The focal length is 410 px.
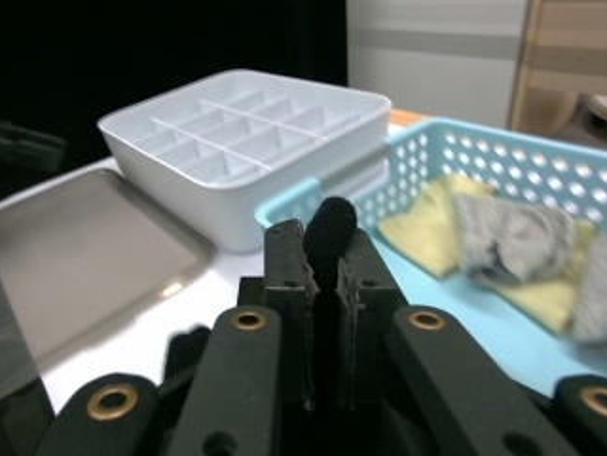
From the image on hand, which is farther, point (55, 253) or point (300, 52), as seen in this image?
point (300, 52)

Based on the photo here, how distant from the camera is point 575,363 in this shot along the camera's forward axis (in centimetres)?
25.6

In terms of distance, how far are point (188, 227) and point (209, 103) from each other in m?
0.27

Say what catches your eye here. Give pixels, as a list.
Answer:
- dark fabric (331, 228)

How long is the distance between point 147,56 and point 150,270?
40.78 inches

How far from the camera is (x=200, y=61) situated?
1322mm

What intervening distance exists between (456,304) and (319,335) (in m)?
0.24

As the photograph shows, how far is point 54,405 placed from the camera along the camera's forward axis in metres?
0.27

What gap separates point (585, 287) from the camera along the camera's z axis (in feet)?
0.89

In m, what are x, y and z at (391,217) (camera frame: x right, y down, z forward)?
(0.080, -0.010, 0.382)

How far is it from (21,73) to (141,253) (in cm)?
90.5

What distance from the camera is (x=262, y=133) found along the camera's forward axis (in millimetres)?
482

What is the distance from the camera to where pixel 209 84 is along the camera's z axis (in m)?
0.61

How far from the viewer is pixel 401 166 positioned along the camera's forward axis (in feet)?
1.23

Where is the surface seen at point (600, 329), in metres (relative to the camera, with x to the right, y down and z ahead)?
(0.171, 0.059, 0.248)

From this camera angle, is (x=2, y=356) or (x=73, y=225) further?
(x=73, y=225)

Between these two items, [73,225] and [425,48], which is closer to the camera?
[73,225]

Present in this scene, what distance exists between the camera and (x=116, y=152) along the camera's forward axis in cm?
50.0
